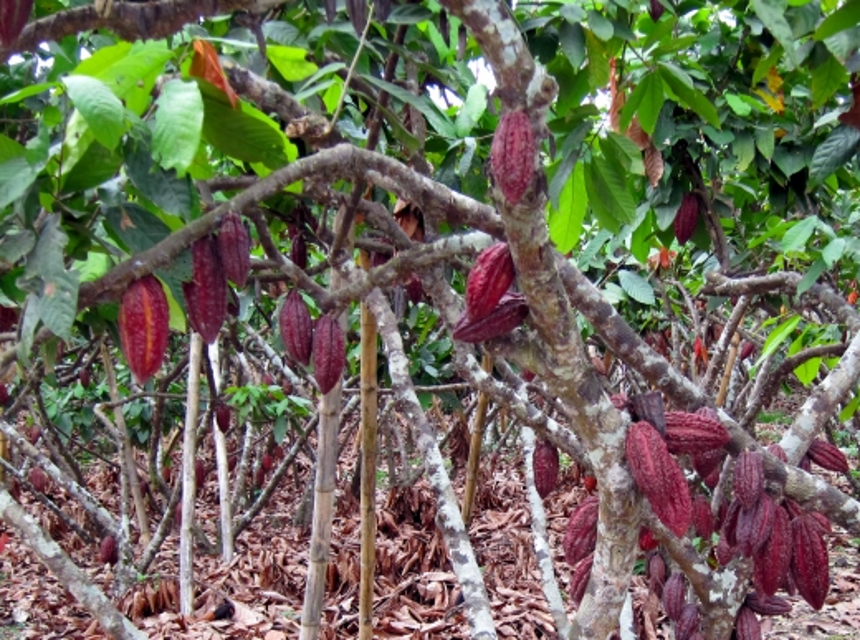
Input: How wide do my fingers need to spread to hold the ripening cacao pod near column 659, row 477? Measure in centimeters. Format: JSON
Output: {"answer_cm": 9}
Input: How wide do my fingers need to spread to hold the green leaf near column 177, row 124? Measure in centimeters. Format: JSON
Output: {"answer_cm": 8}
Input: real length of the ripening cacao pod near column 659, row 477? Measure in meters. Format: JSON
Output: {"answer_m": 0.23}
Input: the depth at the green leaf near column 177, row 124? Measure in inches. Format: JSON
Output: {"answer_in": 76}
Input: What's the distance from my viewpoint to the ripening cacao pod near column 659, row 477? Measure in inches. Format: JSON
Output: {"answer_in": 85}
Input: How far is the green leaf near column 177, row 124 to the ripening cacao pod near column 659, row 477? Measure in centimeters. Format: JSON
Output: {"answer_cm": 108}
